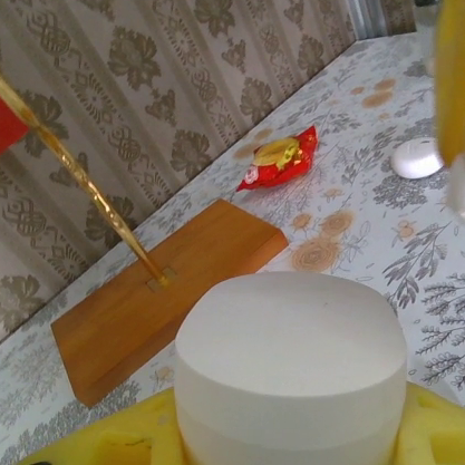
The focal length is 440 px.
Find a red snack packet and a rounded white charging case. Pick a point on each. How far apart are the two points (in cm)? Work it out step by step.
Red snack packet: at (280, 161), depth ≈ 46.8 cm
Rounded white charging case: at (290, 370), depth ≈ 6.0 cm
Offset in the image plane ≈ 11.4 cm
Depth offset = 46.8 - 6.0 = 40.8 cm
Straight-line distance = sqrt(offset in the image plane^2 + depth offset^2) = sqrt(11.4^2 + 40.8^2) = 42.4 cm
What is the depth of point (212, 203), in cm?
47.1
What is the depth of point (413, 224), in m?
0.352
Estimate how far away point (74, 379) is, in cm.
34.1
